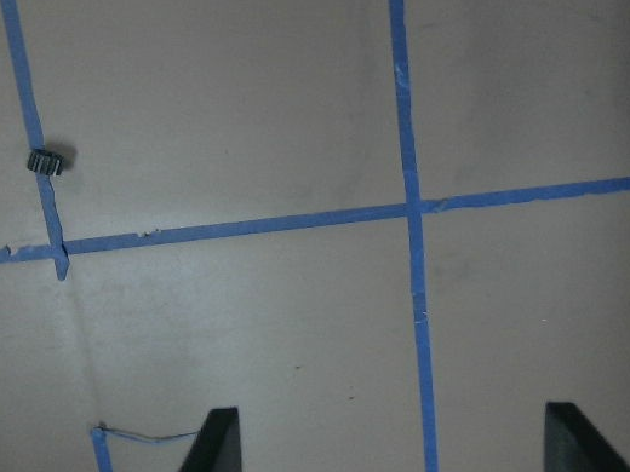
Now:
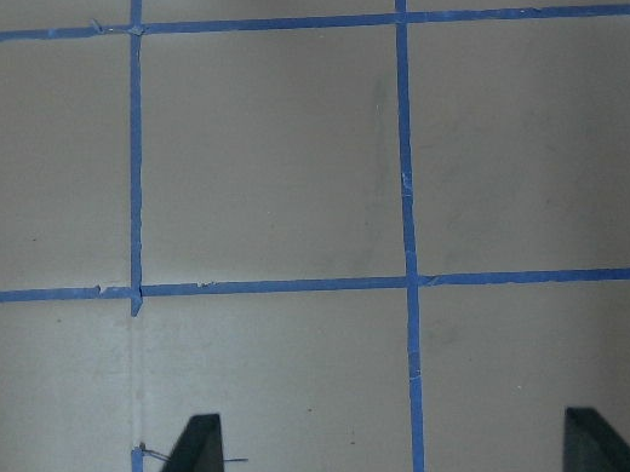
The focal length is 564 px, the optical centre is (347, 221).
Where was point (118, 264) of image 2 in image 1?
[28, 219]
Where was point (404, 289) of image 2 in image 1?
[403, 219]
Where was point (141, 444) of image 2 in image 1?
[100, 424]
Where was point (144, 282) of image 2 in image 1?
[67, 238]
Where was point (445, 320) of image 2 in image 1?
[456, 252]
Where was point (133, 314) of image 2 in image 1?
[61, 277]
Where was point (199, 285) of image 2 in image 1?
[139, 235]
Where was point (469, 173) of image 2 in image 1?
[485, 60]
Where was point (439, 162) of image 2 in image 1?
[444, 47]
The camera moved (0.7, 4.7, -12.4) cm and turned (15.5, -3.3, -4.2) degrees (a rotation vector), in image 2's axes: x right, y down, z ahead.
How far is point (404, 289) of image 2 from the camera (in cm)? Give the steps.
Same point in image 1: (403, 219)
Lens distortion: small
Corrected for the turn = (403, 219) rotated by (-15.5, 3.3, 4.2) degrees = (433, 381)
Disparity in y = 381 - 289 = 92 px
Pixels from centre = 381 - 221 = 160 px
Depth = (focal length * move down - pixels from centre * move ahead) / disparity = (564 * 4.7 - 160 * (-12.4)) / 92 = (2650.8 - (-1984)) / 92 = 4634.8 / 92 = 50.4 cm
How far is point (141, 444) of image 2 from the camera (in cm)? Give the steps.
Same point in image 1: (100, 424)
Lens distortion: small
Corrected for the turn = (100, 424) rotated by (-15.5, 3.3, 4.2) degrees = (84, 590)
Disparity in y = 590 - 444 = 146 px
Pixels from centre = 590 - 221 = 369 px
Depth = (focal length * move down - pixels from centre * move ahead) / disparity = (564 * 4.7 - 369 * (-12.4)) / 146 = (2650.8 - (-4575.6)) / 146 = 7226.4 / 146 = 49.5 cm
